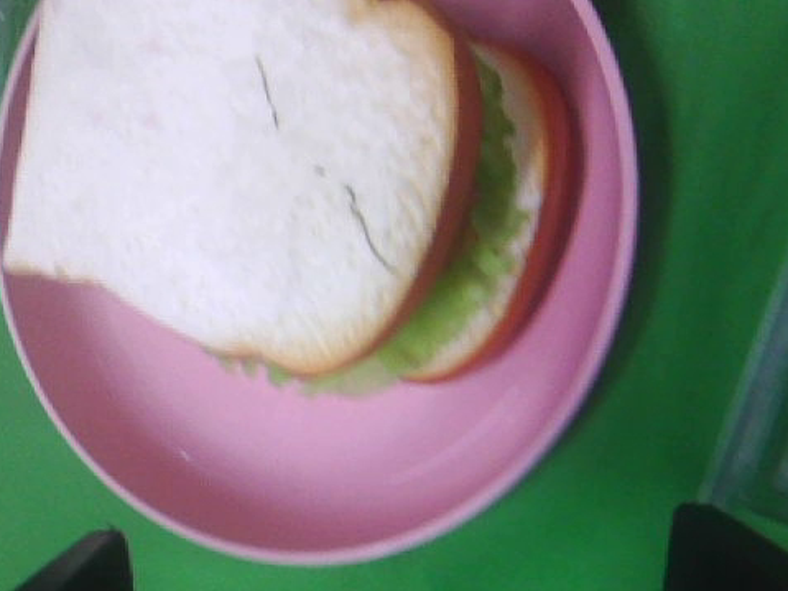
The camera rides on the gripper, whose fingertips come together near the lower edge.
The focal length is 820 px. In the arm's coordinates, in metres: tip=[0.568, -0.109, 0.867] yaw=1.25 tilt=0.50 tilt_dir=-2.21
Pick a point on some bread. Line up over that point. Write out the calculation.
Bread: at (249, 167)
Where the gripper would land: (572, 401)
Offset right in the picture ~ -0.089 m
Offset up in the picture ~ 0.060 m
Picture right, in the arm's axes = (cos(yaw), sin(yaw)) = (cos(1.25), sin(1.25)) = (0.315, 0.949)
Picture up, in the arm's axes = (-sin(yaw), cos(yaw)) = (-0.949, 0.315)
Move = offset right * picture right + offset up * picture up = -0.089 * (0.315, 0.949) + 0.060 * (-0.949, 0.315) = (-0.085, -0.066) m
Target = tip + move = (0.568, -0.109) + (-0.085, -0.066) = (0.483, -0.175) m
Length of the move = sqrt((-0.085)**2 + (-0.066)**2) = 0.108 m
Already lined up (within 0.02 m)? 0.108 >= 0.02, so no
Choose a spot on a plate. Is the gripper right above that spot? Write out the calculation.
Plate: at (260, 471)
Where the gripper would land: (572, 401)
Offset right in the picture ~ -0.103 m
Offset up in the picture ~ -0.038 m
Picture right, in the arm's axes = (cos(yaw), sin(yaw)) = (cos(1.25), sin(1.25)) = (0.315, 0.949)
Picture up, in the arm's axes = (-sin(yaw), cos(yaw)) = (-0.949, 0.315)
Move = offset right * picture right + offset up * picture up = -0.103 * (0.315, 0.949) + (-0.038) * (-0.949, 0.315) = (0.004, -0.110) m
Target = tip + move = (0.568, -0.109) + (0.004, -0.110) = (0.572, -0.219) m
Length of the move = sqrt(0.004**2 + (-0.110)**2) = 0.110 m
Lined up (within 0.02 m)? 0.110 >= 0.02, so no
